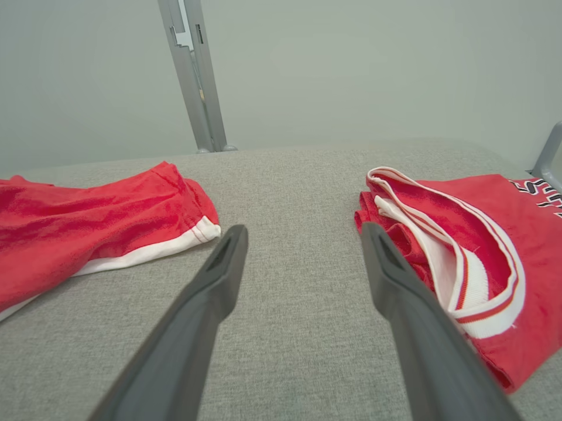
Depth-wise, how much farther is the shorts at pixel (36,228) than the jersey at pixel (533,251)?
Answer: 42 mm
Depth-wise, how much farther is the grey metal post at pixel (190,79) than the surface at (379,294)?
Answer: 549 mm
Depth-wise, how much farther is the surface at (256,28) than the surface at (446,354)?
Answer: 527 mm
Depth-wise, how much farther is the surface at (27,309) than the surface at (343,358)?
Answer: 37 mm
Given the surface at (297,78) and the surface at (120,255), return the one farther from the camera.
Answer: the surface at (297,78)
Please estimate how far the grey metal post at pixel (190,79) lies from the shorts at pixel (36,228).
Answer: 498 mm
